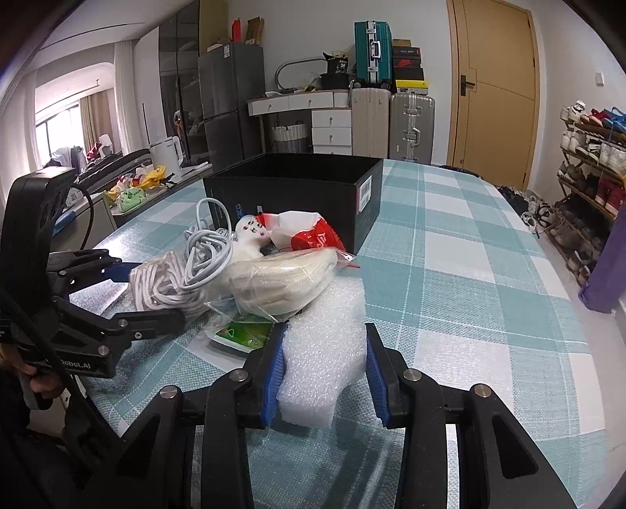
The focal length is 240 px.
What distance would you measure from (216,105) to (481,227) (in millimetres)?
2604

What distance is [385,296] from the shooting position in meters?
0.185

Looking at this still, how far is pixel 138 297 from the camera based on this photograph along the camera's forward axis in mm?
143

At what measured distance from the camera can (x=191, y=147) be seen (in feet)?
7.804

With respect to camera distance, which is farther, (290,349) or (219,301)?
(219,301)

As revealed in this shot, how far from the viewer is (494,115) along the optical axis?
57.59 inches

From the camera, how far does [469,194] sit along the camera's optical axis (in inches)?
14.98

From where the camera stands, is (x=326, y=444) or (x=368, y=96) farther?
(x=368, y=96)

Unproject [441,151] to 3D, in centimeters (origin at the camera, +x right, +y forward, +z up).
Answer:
(113.6, 193.0, 116.1)

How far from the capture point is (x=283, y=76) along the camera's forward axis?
6.007ft

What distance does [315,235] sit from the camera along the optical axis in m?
0.174

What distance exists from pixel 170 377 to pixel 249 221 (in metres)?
0.140

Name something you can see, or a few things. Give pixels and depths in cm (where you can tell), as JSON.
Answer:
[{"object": "bagged cream rope", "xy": [282, 282]}, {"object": "white bubble-wrap wad", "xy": [325, 352], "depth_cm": 9.7}, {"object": "green packet", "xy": [247, 333], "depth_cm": 14.2}]

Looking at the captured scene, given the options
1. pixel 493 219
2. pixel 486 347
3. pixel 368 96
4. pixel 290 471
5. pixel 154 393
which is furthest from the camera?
pixel 368 96

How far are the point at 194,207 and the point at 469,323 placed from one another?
419 mm

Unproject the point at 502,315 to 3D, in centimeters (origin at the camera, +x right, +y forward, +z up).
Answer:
(14.9, 15.9, -3.7)

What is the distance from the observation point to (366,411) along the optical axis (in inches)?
4.49

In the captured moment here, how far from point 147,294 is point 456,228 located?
33.8 centimetres
